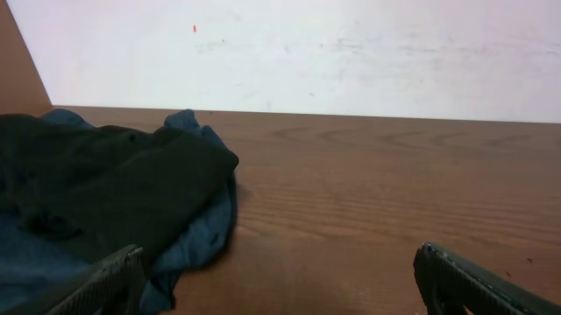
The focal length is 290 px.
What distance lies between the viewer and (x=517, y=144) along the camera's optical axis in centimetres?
51.9

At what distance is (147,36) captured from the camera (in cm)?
56.1

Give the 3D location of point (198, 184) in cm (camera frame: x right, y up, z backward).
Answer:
(-7.8, -2.4, -26.4)

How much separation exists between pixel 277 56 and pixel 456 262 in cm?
54.2

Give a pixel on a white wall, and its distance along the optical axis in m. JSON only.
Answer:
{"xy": [351, 52], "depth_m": 0.550}

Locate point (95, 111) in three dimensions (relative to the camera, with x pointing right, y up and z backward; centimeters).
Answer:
(-41.3, 10.3, -62.5)

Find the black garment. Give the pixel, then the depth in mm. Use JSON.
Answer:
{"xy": [115, 185], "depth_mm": 241}

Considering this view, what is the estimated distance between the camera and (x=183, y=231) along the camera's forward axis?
0.25 metres

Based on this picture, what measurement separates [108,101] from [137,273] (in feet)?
2.21

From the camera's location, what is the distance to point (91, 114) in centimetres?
61.0

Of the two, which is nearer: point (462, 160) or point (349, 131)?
point (462, 160)

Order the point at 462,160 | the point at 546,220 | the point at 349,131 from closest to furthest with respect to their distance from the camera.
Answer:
the point at 546,220
the point at 462,160
the point at 349,131

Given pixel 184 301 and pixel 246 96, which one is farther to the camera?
pixel 246 96

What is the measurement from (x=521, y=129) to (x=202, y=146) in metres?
0.64

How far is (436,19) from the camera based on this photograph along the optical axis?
0.51 meters

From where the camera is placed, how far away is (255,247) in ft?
1.01

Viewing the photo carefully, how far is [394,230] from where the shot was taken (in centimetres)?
33.2

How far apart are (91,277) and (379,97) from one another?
600mm

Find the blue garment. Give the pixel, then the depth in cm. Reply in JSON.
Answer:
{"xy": [206, 236], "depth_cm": 25.1}

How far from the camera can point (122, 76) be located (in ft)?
2.00
